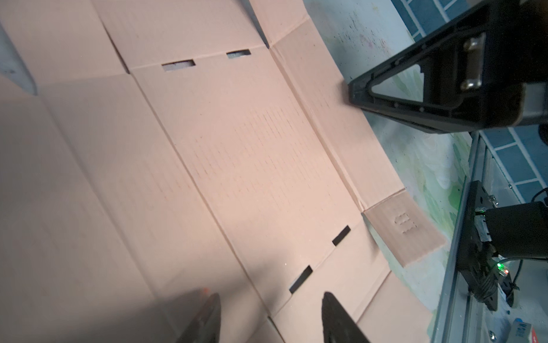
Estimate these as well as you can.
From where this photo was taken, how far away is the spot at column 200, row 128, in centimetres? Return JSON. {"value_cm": 12.0}
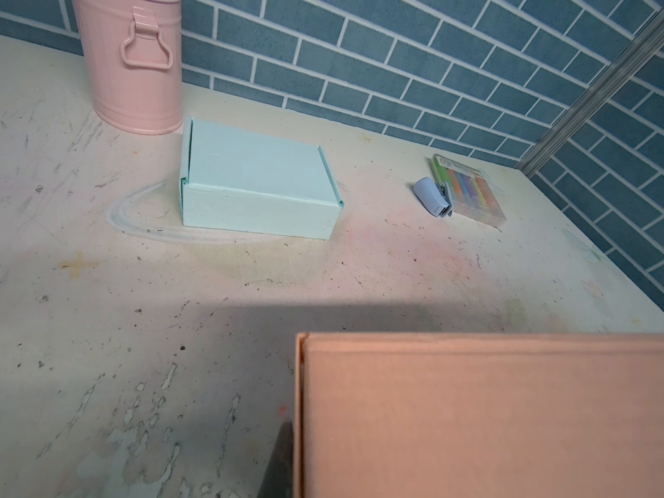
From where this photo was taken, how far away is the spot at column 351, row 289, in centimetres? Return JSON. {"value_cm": 27.8}
